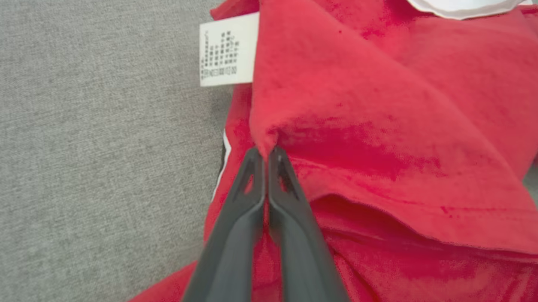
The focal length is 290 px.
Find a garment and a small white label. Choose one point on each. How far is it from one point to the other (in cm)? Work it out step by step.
Garment: pixel (407, 100), depth ≈ 10.3 cm
Small white label: pixel (229, 34), depth ≈ 11.7 cm
Gap across the image ≈ 7.1 cm
Depth gap = 11.7 - 10.3 = 1.4 cm
Total distance = sqrt(gap across the image^2 + depth gap^2) = sqrt(7.1^2 + 1.4^2) = 7.2 cm
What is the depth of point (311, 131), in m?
0.102
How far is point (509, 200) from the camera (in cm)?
10.3
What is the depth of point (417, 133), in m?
0.103
